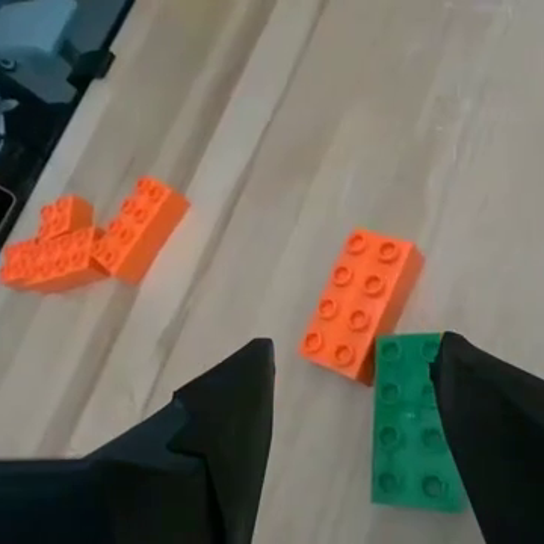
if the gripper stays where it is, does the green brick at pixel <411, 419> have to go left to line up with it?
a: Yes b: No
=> a
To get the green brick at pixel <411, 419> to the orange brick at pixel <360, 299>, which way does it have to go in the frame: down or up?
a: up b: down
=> a
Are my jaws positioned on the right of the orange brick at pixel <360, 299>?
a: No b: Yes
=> a
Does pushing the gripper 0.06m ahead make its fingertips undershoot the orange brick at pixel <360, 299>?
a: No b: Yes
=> b
